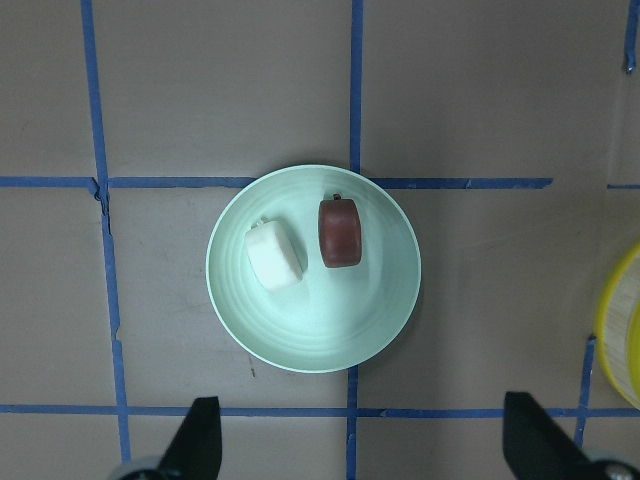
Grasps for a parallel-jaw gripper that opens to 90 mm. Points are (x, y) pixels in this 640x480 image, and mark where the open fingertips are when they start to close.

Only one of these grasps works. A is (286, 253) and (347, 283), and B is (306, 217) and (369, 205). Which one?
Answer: B

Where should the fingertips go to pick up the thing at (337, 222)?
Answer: [[308, 231], [370, 226]]

